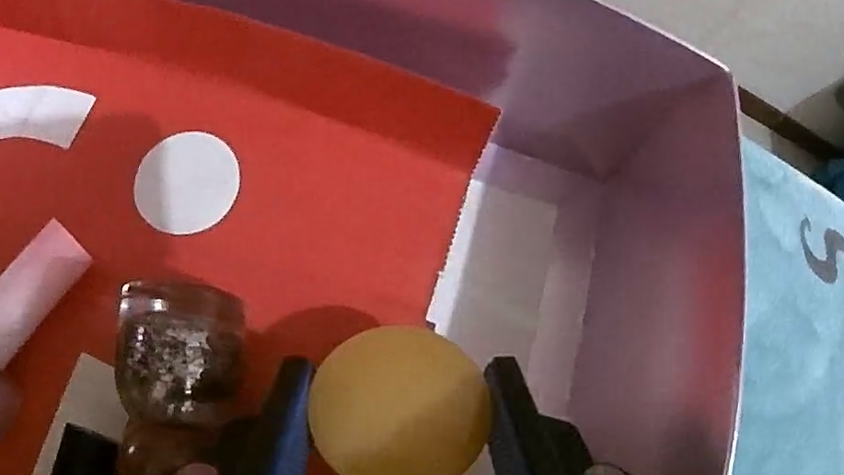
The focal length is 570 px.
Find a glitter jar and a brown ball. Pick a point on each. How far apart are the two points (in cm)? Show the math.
Glitter jar: pixel (178, 353), depth ≈ 11.2 cm
Brown ball: pixel (398, 399), depth ≈ 11.1 cm
Offset across the image ≈ 4.8 cm
Depth offset = 11.2 − 11.1 = 0.1 cm
Distance = √(offset across the image² + depth offset²) = √(4.8² + 0.1²) = 4.8 cm
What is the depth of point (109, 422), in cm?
12.7
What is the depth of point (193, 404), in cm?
11.2
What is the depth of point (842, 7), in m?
0.847
